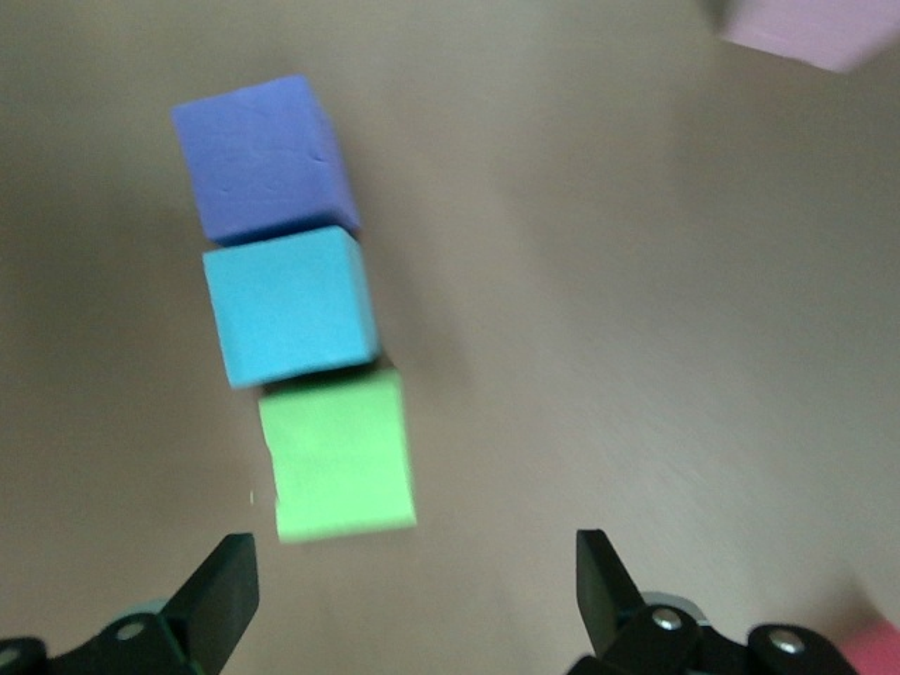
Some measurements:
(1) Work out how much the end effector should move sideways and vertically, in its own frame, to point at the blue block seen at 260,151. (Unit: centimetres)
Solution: 7.2 cm to the left; 13.2 cm up.
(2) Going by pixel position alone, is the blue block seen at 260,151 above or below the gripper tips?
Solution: Above.
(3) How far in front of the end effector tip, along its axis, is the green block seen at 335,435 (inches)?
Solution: ~3.0 in.
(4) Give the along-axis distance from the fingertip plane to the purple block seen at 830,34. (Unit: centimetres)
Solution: ~13.6 cm.
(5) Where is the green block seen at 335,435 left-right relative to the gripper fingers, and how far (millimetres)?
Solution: 40 mm to the left.
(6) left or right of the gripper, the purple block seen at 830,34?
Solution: Right.
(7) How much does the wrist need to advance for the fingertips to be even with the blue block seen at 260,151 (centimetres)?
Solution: ~8.8 cm.
